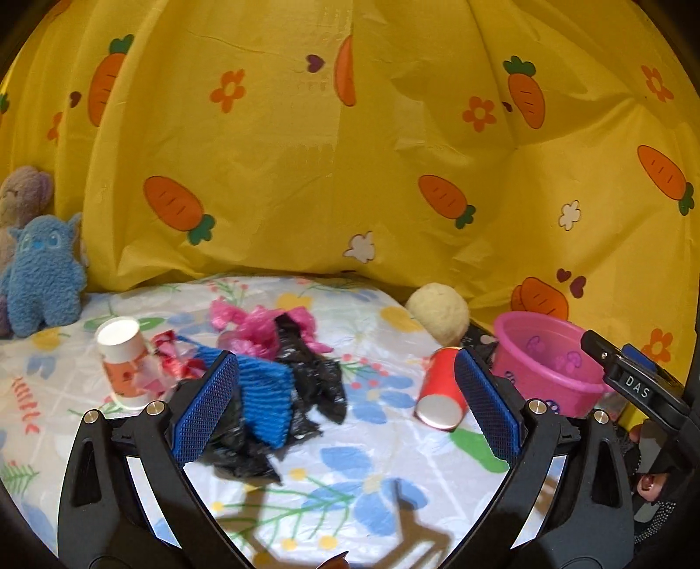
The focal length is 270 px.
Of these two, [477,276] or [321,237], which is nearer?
[321,237]

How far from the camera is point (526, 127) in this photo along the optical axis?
439mm

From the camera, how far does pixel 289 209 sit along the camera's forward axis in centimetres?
41.3

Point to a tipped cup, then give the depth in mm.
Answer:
(440, 394), 232 mm

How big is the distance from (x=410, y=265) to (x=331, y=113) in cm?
35.7

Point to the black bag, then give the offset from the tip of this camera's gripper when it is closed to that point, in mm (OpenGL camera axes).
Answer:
[306, 394], offset (-38, -75, -106)

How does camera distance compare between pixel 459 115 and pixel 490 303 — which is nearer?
pixel 459 115

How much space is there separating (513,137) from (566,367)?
0.52 m

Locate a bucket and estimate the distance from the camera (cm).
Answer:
(551, 377), 21.4 cm

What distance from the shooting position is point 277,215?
0.42 metres

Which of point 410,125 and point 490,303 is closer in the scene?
point 410,125

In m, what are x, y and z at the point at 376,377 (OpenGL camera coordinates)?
(0.037, -0.123, -0.317)

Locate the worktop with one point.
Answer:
(372, 482)

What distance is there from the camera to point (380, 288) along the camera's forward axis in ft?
1.89

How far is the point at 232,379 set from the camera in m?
0.10

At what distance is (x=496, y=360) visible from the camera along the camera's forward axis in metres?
0.34

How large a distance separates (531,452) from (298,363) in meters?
0.22

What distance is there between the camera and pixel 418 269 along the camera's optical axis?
1.939ft

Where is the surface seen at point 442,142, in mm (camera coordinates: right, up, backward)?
(208, 297, -500)

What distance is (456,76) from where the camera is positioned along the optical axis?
0.40 m

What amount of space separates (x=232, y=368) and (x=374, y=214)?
41.1 cm
